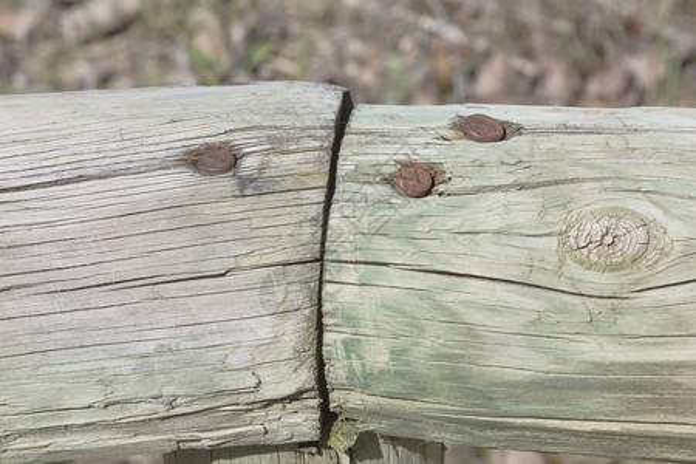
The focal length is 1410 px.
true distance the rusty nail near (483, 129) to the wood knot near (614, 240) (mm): 50
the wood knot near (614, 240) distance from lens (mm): 363
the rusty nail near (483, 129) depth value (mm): 387
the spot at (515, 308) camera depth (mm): 362
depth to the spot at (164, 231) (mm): 374
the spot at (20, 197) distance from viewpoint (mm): 386
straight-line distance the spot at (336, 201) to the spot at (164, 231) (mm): 46
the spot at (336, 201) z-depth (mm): 375
